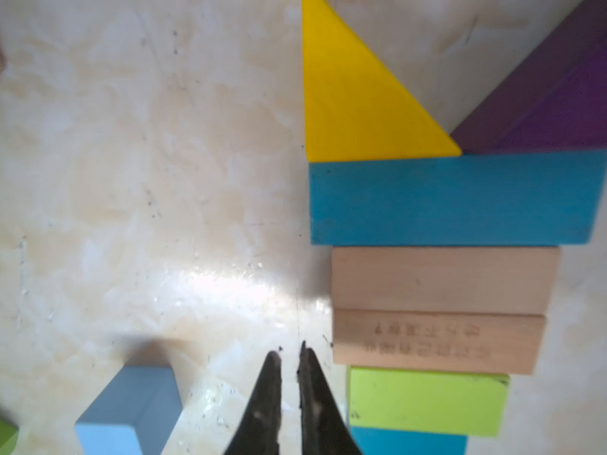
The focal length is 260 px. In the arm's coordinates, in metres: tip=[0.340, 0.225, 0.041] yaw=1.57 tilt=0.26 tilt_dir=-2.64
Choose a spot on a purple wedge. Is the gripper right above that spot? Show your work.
Purple wedge: pixel (584, 99)
Going straight down, the gripper lands at: (298, 322)
Error right in the picture ≈ 0.071 m
Error up in the picture ≈ 0.084 m
Picture right, in the arm's axes = (cos(yaw), sin(yaw)) = (cos(1.57), sin(1.57)) = (0.001, 1.000)
Picture up, in the arm's axes = (-sin(yaw), cos(yaw)) = (-1.000, 0.001)
Move = error right × picture right + error up × picture up = 0.071 × (0.001, 1.000) + 0.084 × (-1.000, 0.001) = (-0.084, 0.071) m
New position = tip + move = (0.340, 0.225) + (-0.084, 0.071) = (0.256, 0.296) m
Length of the move = √((-0.084)² + 0.071²) = 0.110 m
Lined up (within 0.02 m)? 0.110 ≥ 0.02, so no
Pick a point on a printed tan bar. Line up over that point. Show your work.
Printed tan bar: pixel (434, 341)
Going straight down, the gripper lands at: (298, 322)
Error right in the picture ≈ 0.054 m
Error up in the picture ≈ 0.006 m (measured parallel to the ground, though from here the point appears below the landing spot)
Picture right, in the arm's axes = (cos(yaw), sin(yaw)) = (cos(1.57), sin(1.57)) = (0.001, 1.000)
Picture up, in the arm's axes = (-sin(yaw), cos(yaw)) = (-1.000, 0.001)
Move = error right × picture right + error up × picture up = 0.054 × (0.001, 1.000) + 0.006 × (-1.000, 0.001) = (-0.006, 0.054) m
New position = tip + move = (0.340, 0.225) + (-0.006, 0.054) = (0.334, 0.279) m
Length of the move = √((-0.006)² + 0.054²) = 0.054 m
Lined up already (within 0.02 m)? 0.054 ≥ 0.02, so no
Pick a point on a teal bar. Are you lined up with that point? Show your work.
Teal bar: pixel (453, 198)
Going straight down, the gripper lands at: (298, 322)
Error right in the picture ≈ 0.052 m
Error up in the picture ≈ 0.059 m
Picture right, in the arm's axes = (cos(yaw), sin(yaw)) = (cos(1.57), sin(1.57)) = (0.001, 1.000)
Picture up, in the arm's axes = (-sin(yaw), cos(yaw)) = (-1.000, 0.001)
Move = error right × picture right + error up × picture up = 0.052 × (0.001, 1.000) + 0.059 × (-1.000, 0.001) = (-0.059, 0.052) m
New position = tip + move = (0.340, 0.225) + (-0.059, 0.052) = (0.281, 0.277) m
Length of the move = √((-0.059)² + 0.052²) = 0.079 m
Lined up (within 0.02 m)? 0.079 ≥ 0.02, so no
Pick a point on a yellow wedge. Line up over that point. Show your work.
Yellow wedge: pixel (359, 106)
Going straight down, the gripper lands at: (298, 322)
Error right in the picture ≈ 0.018 m
Error up in the picture ≈ 0.083 m
Picture right, in the arm's axes = (cos(yaw), sin(yaw)) = (cos(1.57), sin(1.57)) = (0.001, 1.000)
Picture up, in the arm's axes = (-sin(yaw), cos(yaw)) = (-1.000, 0.001)
Move = error right × picture right + error up × picture up = 0.018 × (0.001, 1.000) + 0.083 × (-1.000, 0.001) = (-0.083, 0.018) m
New position = tip + move = (0.340, 0.225) + (-0.083, 0.018) = (0.257, 0.243) m
Length of the move = √((-0.083)² + 0.018²) = 0.085 m
Lined up already (within 0.02 m)? 0.085 ≥ 0.02, so no
